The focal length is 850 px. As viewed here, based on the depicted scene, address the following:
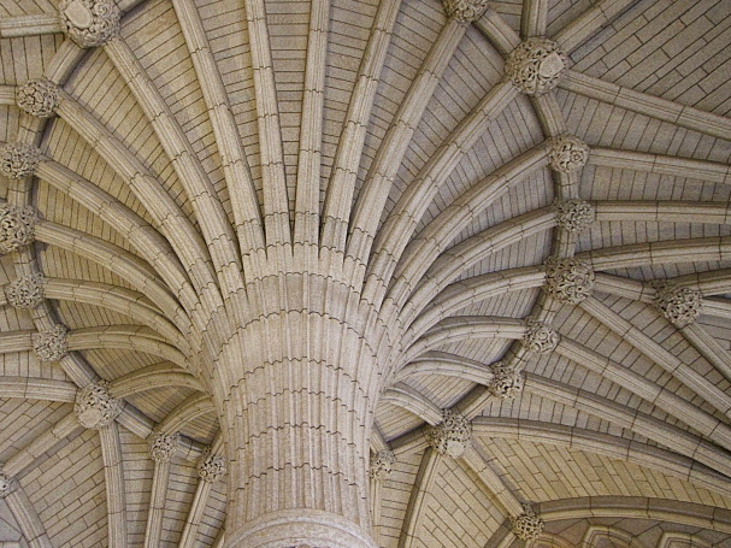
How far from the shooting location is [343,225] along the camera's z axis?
32.9 feet

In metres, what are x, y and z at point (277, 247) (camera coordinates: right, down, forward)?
(-1.01, -0.30, 9.68)

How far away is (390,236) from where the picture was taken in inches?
412

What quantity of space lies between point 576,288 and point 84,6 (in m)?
8.02

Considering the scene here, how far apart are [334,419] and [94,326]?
6344 millimetres

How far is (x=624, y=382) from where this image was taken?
13781 millimetres

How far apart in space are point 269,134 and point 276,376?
362cm

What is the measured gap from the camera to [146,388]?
13.4 m

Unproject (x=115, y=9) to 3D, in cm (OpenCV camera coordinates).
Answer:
(-323, -342, 1072)

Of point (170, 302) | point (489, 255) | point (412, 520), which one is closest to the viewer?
point (170, 302)

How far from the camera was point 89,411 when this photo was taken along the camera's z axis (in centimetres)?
1332

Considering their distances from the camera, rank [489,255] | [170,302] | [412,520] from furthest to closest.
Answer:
[412,520] → [489,255] → [170,302]

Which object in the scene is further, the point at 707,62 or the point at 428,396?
the point at 428,396

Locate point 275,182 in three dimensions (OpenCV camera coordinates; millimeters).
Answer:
(-1099, -1110, 10256)

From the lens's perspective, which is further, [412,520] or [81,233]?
[412,520]

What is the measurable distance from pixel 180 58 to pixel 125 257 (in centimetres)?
276

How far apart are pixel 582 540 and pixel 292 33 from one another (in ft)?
32.4

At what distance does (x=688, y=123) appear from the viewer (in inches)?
465

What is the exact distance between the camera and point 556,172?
1252cm

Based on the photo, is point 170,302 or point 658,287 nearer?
point 170,302

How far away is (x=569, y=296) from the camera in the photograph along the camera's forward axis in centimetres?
1308

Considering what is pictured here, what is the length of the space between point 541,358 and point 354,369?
20.9 feet

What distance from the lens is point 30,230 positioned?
11.7 metres
